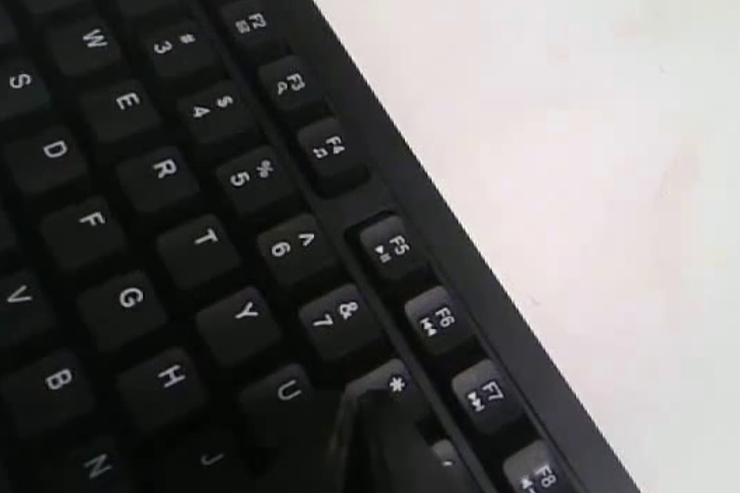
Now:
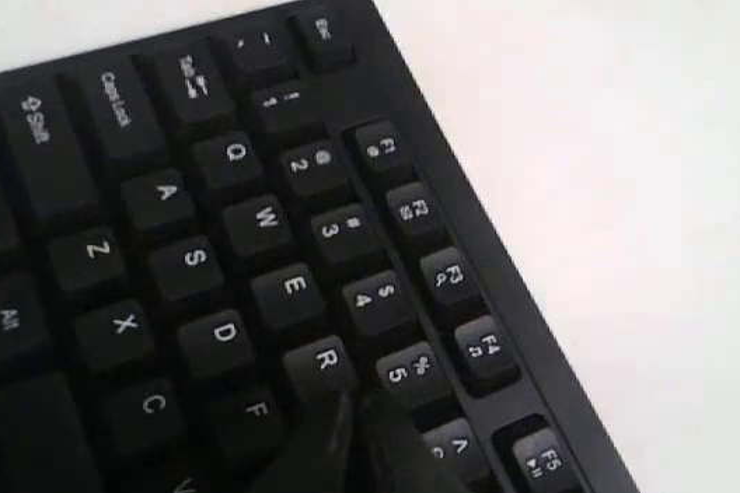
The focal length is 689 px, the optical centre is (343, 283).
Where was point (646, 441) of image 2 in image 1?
[516, 245]
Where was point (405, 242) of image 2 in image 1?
[244, 55]
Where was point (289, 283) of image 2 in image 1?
[121, 99]
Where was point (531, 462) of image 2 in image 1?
[380, 247]
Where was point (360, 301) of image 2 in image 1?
[198, 112]
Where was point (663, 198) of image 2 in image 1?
[526, 20]
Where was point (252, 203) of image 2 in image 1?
[79, 26]
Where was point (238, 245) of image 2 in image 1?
[66, 66]
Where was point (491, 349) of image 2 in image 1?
[336, 148]
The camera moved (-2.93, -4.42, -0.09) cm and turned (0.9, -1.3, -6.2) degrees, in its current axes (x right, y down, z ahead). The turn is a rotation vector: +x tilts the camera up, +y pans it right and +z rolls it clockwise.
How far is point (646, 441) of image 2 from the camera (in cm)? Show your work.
Match in image 1: (516, 245)
Lens distortion: small
Corrected for the turn = (516, 245) rotated by (-0.9, 1.3, 6.2) degrees = (535, 275)
Shift in y = 275 - 441 = -166 px
Pixels from centre = 275 - 283 = -8 px
Depth = (focal length * move down - pixels from centre * move ahead) / shift = (689 * (-4.42) - (-8) * (-0.09)) / (-166) = (-3045.38 - 0.72) / (-166) = -3046.1 / (-166) = 18.3 cm
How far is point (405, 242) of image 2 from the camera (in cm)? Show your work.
Match in image 1: (244, 55)
Lens distortion: small
Corrected for the turn = (244, 55) rotated by (-0.9, 1.3, 6.2) degrees = (285, 59)
Shift in y = 59 - 242 = -183 px
Pixels from centre = 59 - 283 = -224 px
Depth = (focal length * move down - pixels from centre * move ahead) / shift = (689 * (-4.42) - (-224) * (-0.09)) / (-183) = (-3045.38 - 20.16) / (-183) = -3065.54 / (-183) = 16.8 cm
